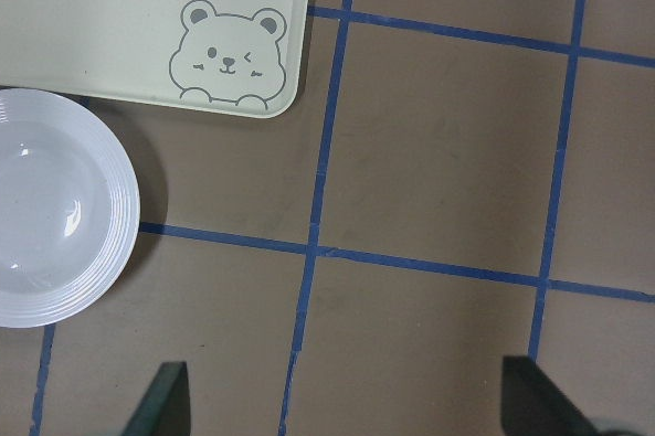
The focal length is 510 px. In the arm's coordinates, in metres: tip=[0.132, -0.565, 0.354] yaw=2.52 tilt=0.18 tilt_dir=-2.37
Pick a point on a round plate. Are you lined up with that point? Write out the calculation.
Round plate: pixel (44, 193)
Where the gripper would land: (306, 266)
Gap right in the picture ≈ -0.256 m
Gap up in the picture ≈ 0.079 m
Picture right, in the arm's axes = (cos(yaw), sin(yaw)) = (cos(2.52), sin(2.52)) = (-0.813, 0.582)
Picture up, in the arm's axes = (-sin(yaw), cos(yaw)) = (-0.582, -0.813)
Move = gap right · picture right + gap up · picture up = -0.256 · (-0.813, 0.582) + 0.079 · (-0.582, -0.813) = (0.162, -0.213) m
Goal = tip + move = (0.132, -0.565) + (0.162, -0.213) = (0.294, -0.778) m
Length of the move = √(0.162² + (-0.213)²) = 0.268 m
Lined up (within 0.02 m)? 0.268 ≥ 0.02, so no
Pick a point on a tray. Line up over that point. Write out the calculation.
Tray: pixel (177, 13)
Where the gripper would land: (306, 266)
Gap right in the picture ≈ -0.124 m
Gap up in the picture ≈ 0.253 m
Picture right, in the arm's axes = (cos(yaw), sin(yaw)) = (cos(2.52), sin(2.52)) = (-0.813, 0.582)
Picture up, in the arm's axes = (-sin(yaw), cos(yaw)) = (-0.582, -0.813)
Move = gap right · picture right + gap up · picture up = -0.124 · (-0.813, 0.582) + 0.253 · (-0.582, -0.813) = (-0.046, -0.278) m
Goal = tip + move = (0.132, -0.565) + (-0.046, -0.278) = (0.086, -0.843) m
Length of the move = √((-0.046)² + (-0.278)²) = 0.282 m
Lined up already (within 0.02 m)? 0.282 ≥ 0.02, so no
